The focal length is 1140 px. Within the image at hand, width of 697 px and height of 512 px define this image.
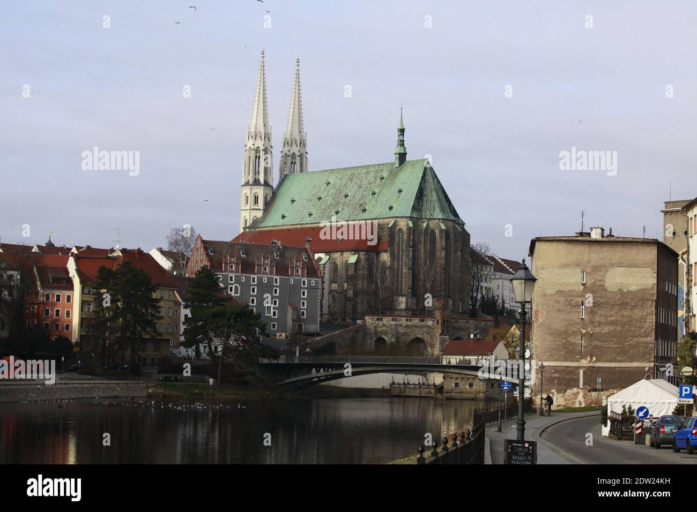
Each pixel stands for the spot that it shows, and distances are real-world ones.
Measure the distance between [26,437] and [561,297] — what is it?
34092 millimetres

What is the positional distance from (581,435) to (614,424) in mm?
1532

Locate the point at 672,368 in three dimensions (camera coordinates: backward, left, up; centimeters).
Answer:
(-6644, -1893, -657)

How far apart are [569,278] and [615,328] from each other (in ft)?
14.0

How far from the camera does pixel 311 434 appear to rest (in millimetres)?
65188

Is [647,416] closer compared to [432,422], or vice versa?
[647,416]

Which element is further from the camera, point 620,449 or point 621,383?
point 621,383

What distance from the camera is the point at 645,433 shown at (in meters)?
42.6

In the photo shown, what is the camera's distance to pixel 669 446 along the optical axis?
41.2 metres

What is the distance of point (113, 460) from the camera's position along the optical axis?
48688 mm

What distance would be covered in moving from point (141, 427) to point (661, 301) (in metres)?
34.2

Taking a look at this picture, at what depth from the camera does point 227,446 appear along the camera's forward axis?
5675 centimetres

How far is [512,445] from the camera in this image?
1030 inches

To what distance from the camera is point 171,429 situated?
65062mm

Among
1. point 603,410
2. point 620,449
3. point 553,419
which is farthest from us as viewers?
point 553,419

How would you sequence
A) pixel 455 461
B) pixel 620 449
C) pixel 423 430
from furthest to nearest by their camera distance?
pixel 423 430 → pixel 620 449 → pixel 455 461

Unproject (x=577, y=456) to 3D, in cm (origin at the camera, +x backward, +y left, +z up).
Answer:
(-3516, -710, -620)

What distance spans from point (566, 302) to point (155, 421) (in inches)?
1056

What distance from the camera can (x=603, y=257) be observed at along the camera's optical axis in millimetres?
72125

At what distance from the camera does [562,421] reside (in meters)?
55.5

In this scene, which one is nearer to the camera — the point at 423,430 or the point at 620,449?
the point at 620,449
